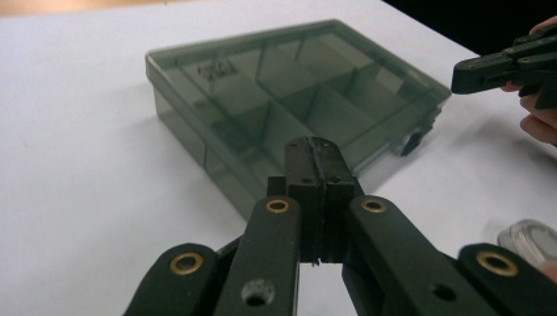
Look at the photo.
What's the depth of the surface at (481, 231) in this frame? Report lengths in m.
0.206 meters
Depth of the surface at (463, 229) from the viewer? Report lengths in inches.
8.0 inches
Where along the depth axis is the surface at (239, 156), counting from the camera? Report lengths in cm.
14.1 centimeters
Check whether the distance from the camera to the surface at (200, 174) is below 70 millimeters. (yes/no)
no
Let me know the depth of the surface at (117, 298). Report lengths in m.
0.126 meters
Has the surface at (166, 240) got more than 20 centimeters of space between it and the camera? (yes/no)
no
